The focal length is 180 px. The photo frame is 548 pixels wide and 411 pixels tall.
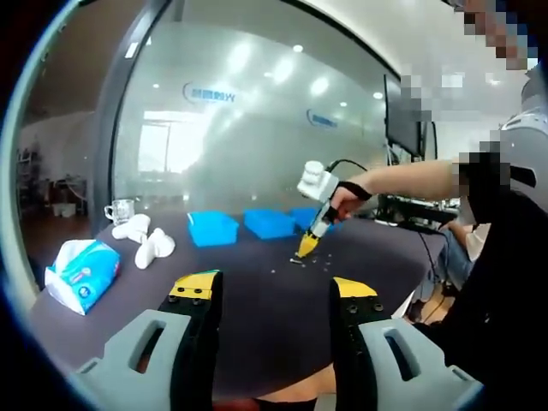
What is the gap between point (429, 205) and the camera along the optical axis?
707 mm

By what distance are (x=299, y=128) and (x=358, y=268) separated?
0.75 meters

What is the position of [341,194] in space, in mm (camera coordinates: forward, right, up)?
(347, 124, 11)

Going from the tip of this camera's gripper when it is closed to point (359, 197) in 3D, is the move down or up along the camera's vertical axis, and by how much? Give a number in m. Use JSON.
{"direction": "up", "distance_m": 0.057}

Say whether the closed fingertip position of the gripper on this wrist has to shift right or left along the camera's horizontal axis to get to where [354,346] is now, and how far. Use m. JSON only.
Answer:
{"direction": "right", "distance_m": 0.030}

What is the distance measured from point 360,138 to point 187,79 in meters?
1.14

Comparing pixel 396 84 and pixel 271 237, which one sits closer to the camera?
pixel 271 237

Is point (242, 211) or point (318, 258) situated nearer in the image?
point (318, 258)

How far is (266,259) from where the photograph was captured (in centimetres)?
39.8

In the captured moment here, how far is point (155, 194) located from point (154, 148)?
0.623 ft

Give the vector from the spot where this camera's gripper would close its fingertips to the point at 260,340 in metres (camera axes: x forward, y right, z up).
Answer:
(0.042, -0.019, -0.114)

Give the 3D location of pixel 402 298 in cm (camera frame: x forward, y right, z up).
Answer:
(23.3, 21.9, -17.4)

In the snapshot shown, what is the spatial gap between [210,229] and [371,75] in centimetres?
167.8

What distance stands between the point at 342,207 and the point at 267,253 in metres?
0.21

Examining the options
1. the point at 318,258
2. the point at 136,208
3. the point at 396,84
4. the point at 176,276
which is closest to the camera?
the point at 176,276

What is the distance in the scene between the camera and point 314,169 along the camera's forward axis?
35.2 cm

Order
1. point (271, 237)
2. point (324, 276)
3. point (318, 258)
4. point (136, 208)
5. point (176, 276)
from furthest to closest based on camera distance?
1. point (136, 208)
2. point (271, 237)
3. point (318, 258)
4. point (324, 276)
5. point (176, 276)

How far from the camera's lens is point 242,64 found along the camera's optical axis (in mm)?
688

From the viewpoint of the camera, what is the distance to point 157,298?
0.20 metres

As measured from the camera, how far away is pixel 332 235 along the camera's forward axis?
614 millimetres

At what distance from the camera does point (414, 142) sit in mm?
1001

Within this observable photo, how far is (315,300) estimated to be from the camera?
0.828 ft

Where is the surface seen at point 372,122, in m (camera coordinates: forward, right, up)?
(1.203, 0.733, 0.618)

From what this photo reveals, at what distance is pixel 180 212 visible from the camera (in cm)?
68.5

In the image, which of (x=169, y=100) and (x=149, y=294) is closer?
(x=149, y=294)

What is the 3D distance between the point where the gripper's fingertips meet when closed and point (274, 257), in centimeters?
30.0

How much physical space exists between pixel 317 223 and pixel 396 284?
21.9 cm
